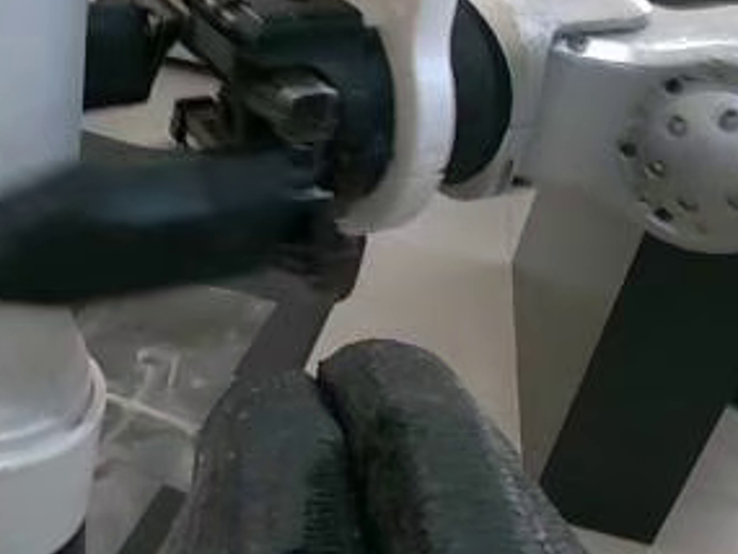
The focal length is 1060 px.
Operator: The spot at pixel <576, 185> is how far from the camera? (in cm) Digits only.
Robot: 28.2
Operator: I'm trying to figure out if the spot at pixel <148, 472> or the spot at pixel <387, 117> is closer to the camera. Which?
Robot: spot at pixel <387, 117>
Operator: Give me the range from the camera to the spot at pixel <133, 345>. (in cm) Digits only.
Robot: 37.4
